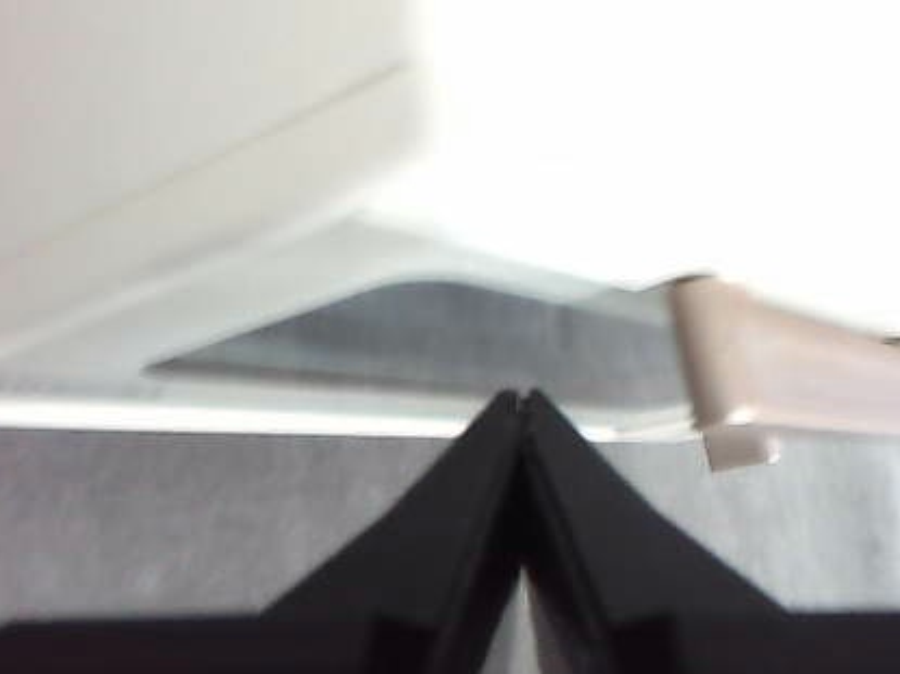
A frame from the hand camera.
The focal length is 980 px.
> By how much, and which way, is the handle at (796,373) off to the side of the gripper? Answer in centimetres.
About 5.3 cm to the right, I think.
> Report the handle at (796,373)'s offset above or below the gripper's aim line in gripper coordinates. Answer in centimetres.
The gripper should go 2.4 cm down.
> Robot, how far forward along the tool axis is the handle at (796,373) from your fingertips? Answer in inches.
2.6 in ahead.
